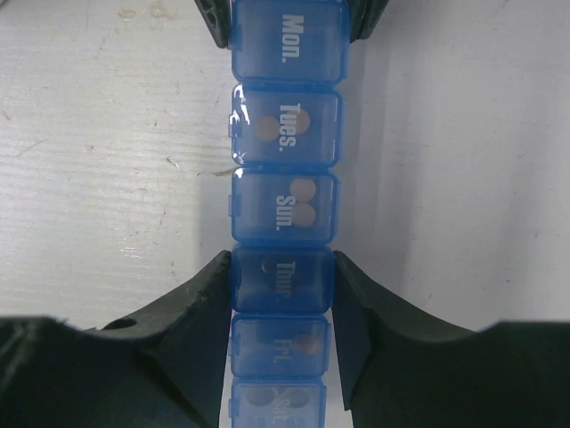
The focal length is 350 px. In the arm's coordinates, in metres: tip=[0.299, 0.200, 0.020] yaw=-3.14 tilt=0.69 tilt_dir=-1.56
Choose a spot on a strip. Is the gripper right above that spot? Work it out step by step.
Strip: pixel (285, 53)
Where the gripper would land: (283, 257)
Offset right in the image ≈ 0.001 m
Offset up in the image ≈ 0.077 m
Image right, in the arm's axes = (cos(yaw), sin(yaw)) = (cos(-3.14), sin(-3.14)) = (-1.000, -0.002)
Image up, in the arm's axes = (-sin(yaw), cos(yaw)) = (0.002, -1.000)
Move = offset right × image right + offset up × image up = 0.001 × (-1.000, -0.002) + 0.077 × (0.002, -1.000) = (-0.001, -0.077) m
New position = tip + move = (0.299, 0.200) + (-0.001, -0.077) = (0.298, 0.123) m
Distance to move = √((-0.001)² + (-0.077)²) = 0.077 m
Lined up (within 0.02 m)? 0.077 ≥ 0.02, so no
